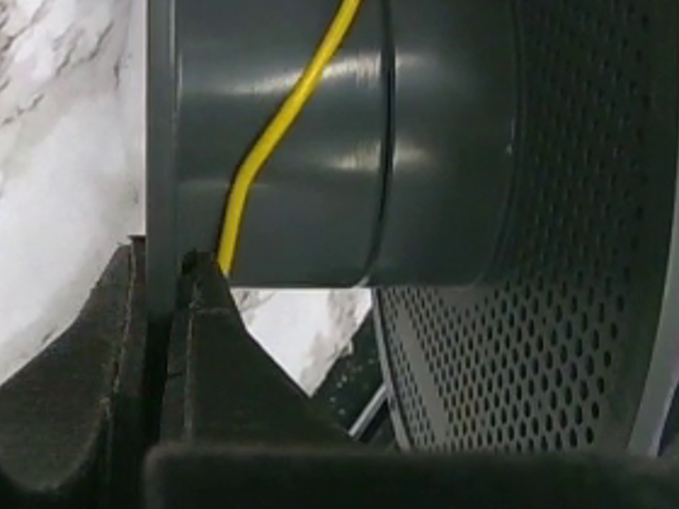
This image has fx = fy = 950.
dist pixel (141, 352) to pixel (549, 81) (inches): 3.3
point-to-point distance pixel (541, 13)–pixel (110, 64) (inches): 9.2
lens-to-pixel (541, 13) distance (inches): 6.2
